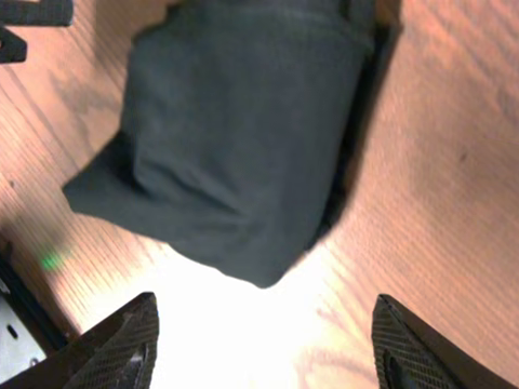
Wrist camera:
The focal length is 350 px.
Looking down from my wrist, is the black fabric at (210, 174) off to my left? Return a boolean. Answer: true
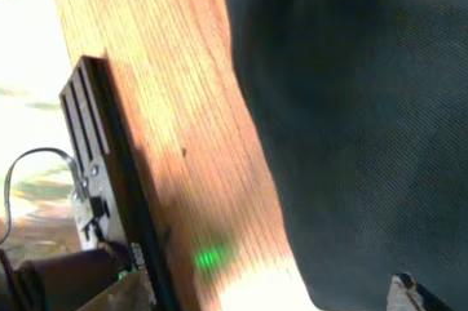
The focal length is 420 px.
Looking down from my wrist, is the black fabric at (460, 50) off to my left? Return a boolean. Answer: false
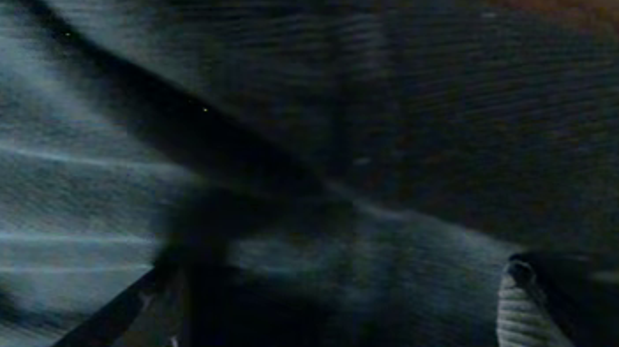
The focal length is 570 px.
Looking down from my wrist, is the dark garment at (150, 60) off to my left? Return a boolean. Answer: true
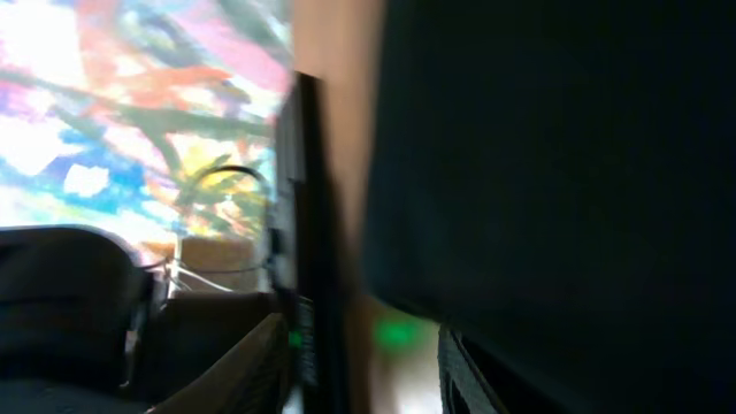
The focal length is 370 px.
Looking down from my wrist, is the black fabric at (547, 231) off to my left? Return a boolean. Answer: false
